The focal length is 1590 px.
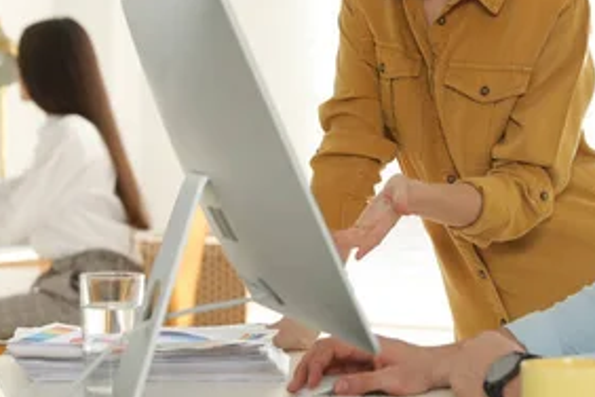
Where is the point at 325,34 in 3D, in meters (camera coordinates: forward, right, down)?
(5.27, 0.09, -0.54)

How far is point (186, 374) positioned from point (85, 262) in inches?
93.0

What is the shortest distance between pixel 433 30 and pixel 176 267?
102cm

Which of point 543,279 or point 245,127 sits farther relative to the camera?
point 543,279

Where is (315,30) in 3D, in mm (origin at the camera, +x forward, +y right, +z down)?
(5282, 59, -558)

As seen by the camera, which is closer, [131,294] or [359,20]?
[131,294]

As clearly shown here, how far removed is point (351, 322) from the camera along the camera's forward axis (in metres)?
1.42

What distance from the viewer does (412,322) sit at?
5147 mm

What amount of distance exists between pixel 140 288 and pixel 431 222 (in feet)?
2.64

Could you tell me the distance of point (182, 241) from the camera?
1541mm

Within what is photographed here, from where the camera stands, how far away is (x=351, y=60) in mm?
2499

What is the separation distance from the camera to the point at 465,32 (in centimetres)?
240

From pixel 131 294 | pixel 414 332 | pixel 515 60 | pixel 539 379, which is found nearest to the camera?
pixel 539 379

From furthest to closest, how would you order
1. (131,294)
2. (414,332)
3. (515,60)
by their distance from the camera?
(414,332) > (515,60) > (131,294)

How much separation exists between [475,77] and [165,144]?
10.6 ft

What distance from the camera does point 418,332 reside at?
5136mm

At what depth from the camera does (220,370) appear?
6.08 ft

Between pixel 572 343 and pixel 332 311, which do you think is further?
pixel 572 343

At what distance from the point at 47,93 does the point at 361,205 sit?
79.3 inches

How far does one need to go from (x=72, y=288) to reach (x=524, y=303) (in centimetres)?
195

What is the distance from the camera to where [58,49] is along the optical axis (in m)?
4.26

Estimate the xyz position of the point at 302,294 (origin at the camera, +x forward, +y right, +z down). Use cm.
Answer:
(150, 1, 9)

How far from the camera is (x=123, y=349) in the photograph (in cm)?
169
